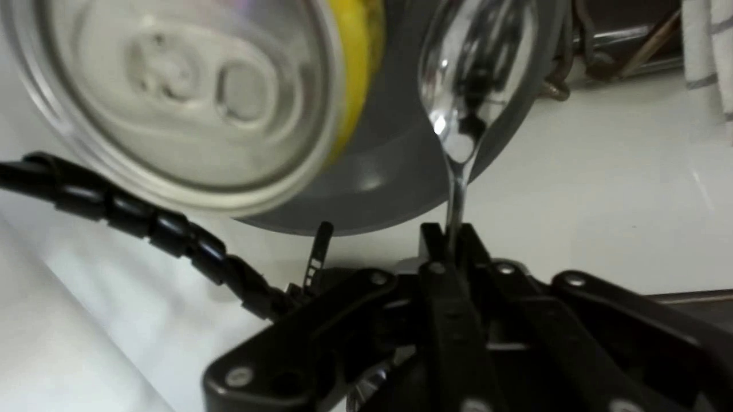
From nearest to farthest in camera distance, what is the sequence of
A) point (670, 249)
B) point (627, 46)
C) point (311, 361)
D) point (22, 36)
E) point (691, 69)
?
point (22, 36) < point (311, 361) < point (691, 69) < point (627, 46) < point (670, 249)

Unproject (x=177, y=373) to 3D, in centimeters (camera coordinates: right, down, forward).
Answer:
(-14.6, 12.7, 32.0)

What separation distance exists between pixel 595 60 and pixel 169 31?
0.729ft

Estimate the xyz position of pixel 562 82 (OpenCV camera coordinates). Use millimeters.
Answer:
(102, -66, 221)

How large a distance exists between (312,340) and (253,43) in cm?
6.1

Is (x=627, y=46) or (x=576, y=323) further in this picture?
(x=627, y=46)

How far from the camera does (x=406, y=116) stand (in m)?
0.209

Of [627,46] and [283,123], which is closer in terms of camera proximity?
[283,123]

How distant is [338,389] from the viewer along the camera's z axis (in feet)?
0.311

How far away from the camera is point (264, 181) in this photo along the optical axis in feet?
0.252

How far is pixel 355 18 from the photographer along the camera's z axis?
67 mm

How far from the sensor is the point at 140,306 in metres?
0.303

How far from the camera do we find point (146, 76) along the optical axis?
2.66 inches

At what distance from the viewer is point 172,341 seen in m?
0.321

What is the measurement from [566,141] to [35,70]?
0.824ft

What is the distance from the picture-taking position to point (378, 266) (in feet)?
1.071

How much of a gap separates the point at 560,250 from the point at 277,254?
212 millimetres

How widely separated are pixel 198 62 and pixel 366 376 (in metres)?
0.088

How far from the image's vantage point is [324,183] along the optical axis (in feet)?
0.704

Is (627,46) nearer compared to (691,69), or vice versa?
(691,69)

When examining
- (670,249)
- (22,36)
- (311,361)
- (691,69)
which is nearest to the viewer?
(22,36)

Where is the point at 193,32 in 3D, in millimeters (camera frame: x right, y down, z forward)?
(-26, -26, 63)

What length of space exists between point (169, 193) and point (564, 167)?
0.241 meters
